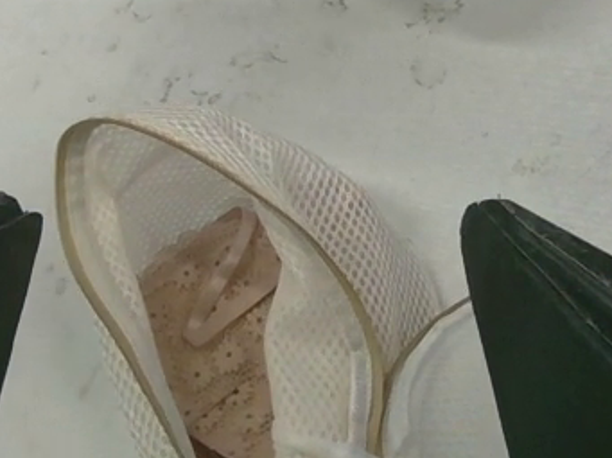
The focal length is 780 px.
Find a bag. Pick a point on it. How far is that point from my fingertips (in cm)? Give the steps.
Where the fingertips would meet: pixel (244, 211), depth ≈ 14.9 cm
Bag: pixel (314, 430), depth ≈ 29.4 cm
Forward = object depth − fingertip depth = 29.4 − 14.9 = 14.5 cm
Right of the fingertips ≈ 2.4 cm
Down from the fingertips ≈ 10.0 cm
Straight-line distance = √(forward² + right² + down²) = √(14.5² + 2.4² + 10.0²) = 17.8 cm
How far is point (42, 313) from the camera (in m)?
0.469
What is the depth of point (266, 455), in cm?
33.3
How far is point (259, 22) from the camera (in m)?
0.549
